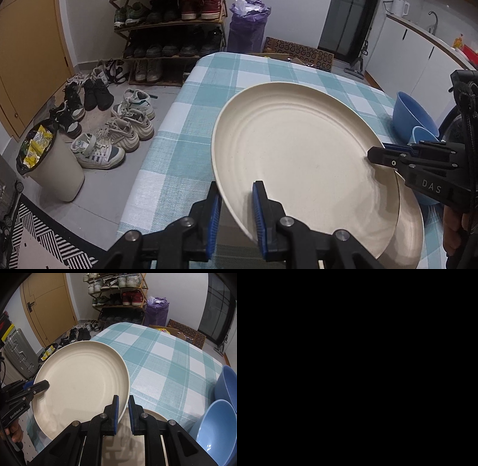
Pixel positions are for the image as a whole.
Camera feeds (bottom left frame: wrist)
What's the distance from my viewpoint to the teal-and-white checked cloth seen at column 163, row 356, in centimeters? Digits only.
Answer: 28.2
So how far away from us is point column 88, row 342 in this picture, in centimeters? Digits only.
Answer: 17.5
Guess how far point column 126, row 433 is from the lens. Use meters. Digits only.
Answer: 0.156
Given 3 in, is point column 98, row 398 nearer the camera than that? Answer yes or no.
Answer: no
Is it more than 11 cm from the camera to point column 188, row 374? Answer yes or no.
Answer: yes
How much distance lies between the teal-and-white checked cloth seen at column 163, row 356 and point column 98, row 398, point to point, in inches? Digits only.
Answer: 9.7
